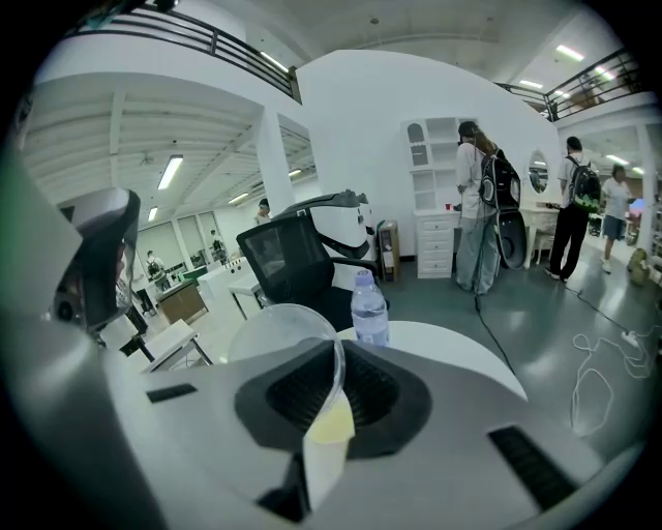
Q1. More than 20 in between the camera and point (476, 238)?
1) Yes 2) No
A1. 1) Yes

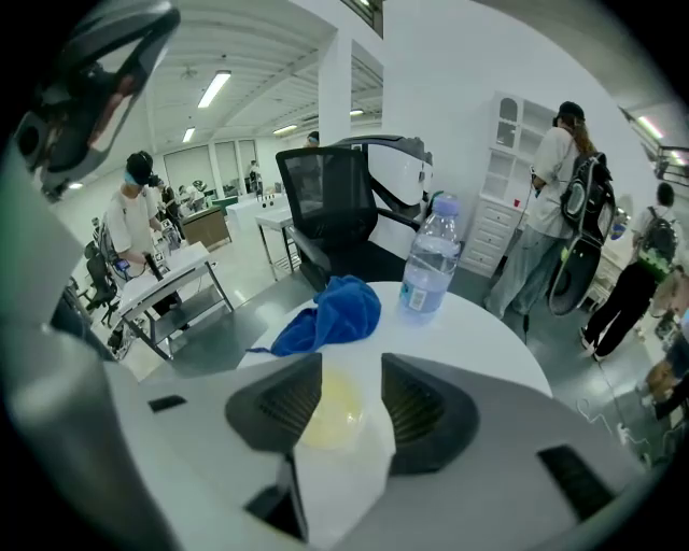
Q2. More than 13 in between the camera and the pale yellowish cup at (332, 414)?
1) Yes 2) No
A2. 2) No

